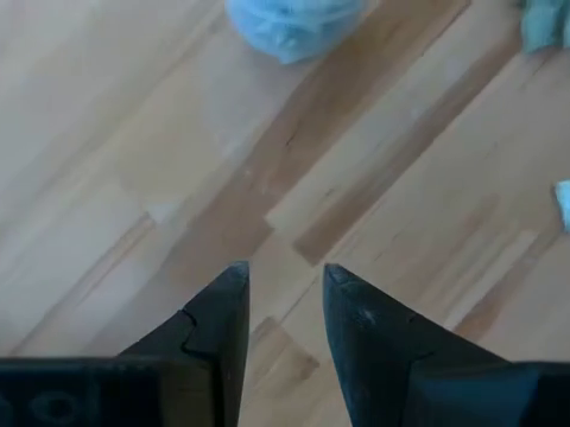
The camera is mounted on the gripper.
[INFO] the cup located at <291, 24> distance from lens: 19.6 cm.
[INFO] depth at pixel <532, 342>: 24.8 cm.
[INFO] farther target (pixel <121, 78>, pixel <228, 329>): Pixel <121, 78>.
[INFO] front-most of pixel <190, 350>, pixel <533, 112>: Pixel <190, 350>.
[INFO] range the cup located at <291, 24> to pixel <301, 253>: 12.9 cm.
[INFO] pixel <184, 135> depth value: 24.2 cm.
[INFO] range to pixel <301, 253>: 24.1 cm.
